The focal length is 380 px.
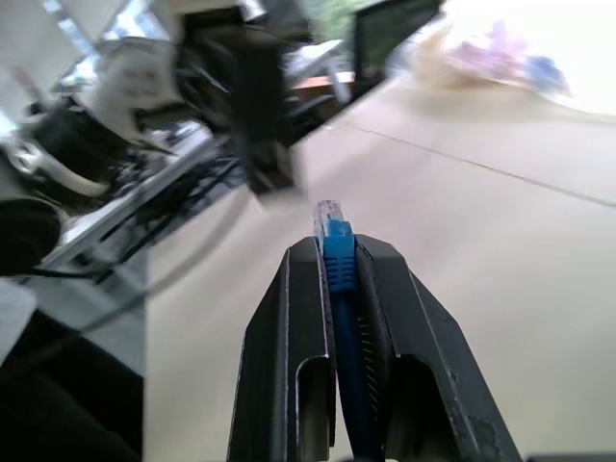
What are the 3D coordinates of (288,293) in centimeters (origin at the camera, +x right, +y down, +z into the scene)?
(-0.3, 1.1, 7.0)

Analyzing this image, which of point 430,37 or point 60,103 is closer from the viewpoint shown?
point 60,103

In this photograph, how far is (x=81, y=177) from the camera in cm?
26.3

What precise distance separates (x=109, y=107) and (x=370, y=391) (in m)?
0.248

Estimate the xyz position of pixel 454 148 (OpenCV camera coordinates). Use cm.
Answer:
(16.5, -8.9, 41.2)

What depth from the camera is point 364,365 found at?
2.79 inches

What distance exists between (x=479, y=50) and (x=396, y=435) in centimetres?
54.7

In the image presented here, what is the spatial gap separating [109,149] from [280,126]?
0.545 feet

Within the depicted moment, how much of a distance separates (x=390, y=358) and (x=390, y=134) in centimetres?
49.0

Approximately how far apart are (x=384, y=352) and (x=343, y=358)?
1.2 centimetres

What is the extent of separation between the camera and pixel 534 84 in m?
0.425

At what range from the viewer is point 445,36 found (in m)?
0.538

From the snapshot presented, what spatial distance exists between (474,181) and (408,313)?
327mm

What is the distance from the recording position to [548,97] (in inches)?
15.86

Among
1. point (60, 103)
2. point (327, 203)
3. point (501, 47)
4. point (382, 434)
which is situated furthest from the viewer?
point (501, 47)

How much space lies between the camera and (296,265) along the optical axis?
0.253 feet

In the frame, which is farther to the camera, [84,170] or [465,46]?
[465,46]

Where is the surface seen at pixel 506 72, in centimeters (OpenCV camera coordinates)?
(24.8, -19.3, 45.9)

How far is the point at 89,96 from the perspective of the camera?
0.242 meters

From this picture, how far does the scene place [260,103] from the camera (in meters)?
0.144

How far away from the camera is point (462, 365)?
0.059 metres

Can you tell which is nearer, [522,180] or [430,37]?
[522,180]

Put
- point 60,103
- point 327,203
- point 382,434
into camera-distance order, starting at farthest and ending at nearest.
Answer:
point 60,103 → point 327,203 → point 382,434
